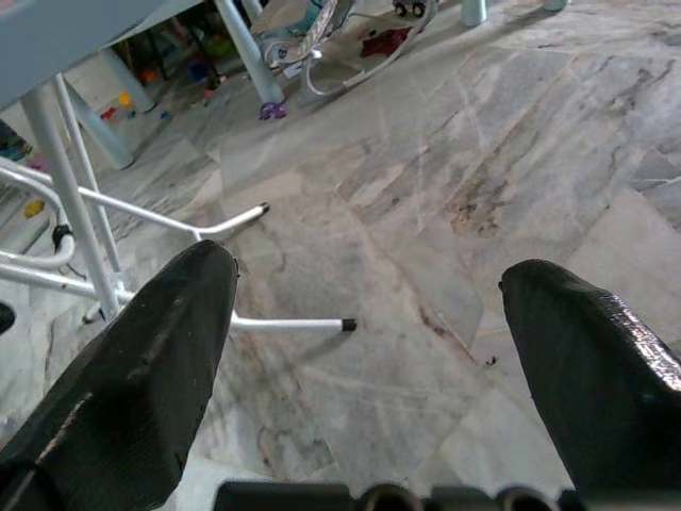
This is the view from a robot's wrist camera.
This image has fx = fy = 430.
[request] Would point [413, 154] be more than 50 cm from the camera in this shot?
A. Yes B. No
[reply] A
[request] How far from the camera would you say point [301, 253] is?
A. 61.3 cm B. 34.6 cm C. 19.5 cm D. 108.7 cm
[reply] D
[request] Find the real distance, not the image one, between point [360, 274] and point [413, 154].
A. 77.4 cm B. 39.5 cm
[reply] B
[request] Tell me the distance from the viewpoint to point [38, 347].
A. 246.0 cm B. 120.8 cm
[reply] B
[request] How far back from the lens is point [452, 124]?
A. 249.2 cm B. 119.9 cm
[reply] B
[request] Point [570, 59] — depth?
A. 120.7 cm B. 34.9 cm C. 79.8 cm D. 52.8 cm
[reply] A
